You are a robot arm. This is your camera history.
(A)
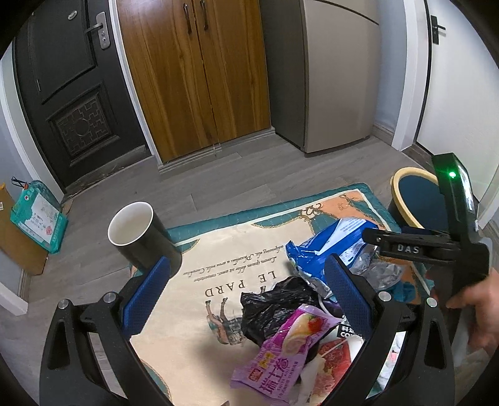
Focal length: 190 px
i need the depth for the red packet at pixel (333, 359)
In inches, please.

5.0

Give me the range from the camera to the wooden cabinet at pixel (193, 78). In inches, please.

25.3

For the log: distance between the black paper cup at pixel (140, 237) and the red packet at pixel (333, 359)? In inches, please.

10.2

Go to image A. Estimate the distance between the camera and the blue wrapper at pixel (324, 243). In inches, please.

9.0

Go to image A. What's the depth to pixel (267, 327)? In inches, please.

7.0

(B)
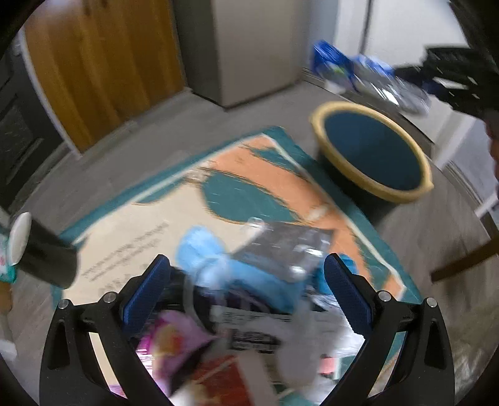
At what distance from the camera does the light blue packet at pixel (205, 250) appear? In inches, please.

7.3

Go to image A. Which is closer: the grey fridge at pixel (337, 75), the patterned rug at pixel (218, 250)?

patterned rug

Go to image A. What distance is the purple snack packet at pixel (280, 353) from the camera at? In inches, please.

5.7

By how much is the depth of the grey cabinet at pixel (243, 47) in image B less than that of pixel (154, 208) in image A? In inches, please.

8.0

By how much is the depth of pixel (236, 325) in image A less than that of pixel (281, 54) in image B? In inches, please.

18.3

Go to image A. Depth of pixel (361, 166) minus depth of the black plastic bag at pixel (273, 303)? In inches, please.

23.7

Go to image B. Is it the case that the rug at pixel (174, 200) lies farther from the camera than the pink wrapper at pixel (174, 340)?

Yes

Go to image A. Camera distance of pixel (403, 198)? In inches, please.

15.7

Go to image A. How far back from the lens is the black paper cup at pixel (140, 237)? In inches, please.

8.3

